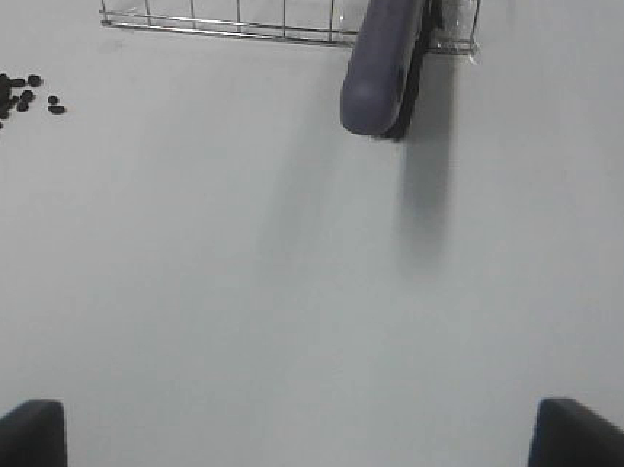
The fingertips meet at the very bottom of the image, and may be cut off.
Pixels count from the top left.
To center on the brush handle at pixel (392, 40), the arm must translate right.
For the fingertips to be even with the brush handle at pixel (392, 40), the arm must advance 0.270 meters.
